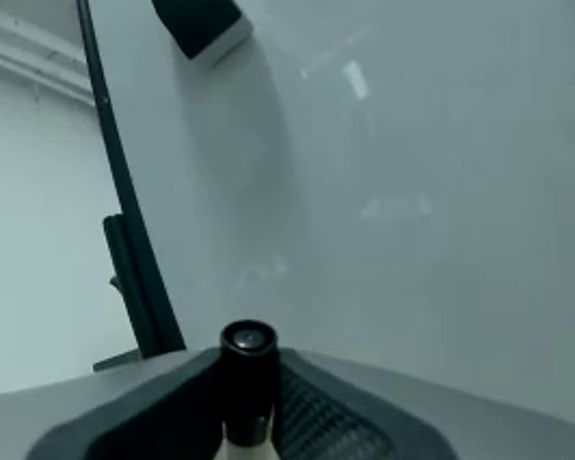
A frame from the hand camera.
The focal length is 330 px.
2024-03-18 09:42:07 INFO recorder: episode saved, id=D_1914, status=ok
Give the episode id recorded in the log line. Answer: The episode id is D_1914.
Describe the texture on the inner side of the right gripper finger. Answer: It has a dark, ridged, woven-looking texture.
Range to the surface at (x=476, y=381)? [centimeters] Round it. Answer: 17 cm.
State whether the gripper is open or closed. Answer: The gripper is closed around a black-topped cylindrical object.
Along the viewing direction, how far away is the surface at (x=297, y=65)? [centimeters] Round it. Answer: 20 cm.
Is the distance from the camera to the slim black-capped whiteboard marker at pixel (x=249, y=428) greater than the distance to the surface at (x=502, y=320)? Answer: No.
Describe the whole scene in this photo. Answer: Dark gripper fingers at the bottom hold an upright cylindrical object with a black top and a pale lower part. Beyond them is a large, glossy pale surface with a dark edge on the left, and a dark block with a lighter side sits near the top. A pale wall with pipe-like bars is visible at the far left.
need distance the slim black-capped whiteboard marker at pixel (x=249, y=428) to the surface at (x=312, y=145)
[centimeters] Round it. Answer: 16 cm.
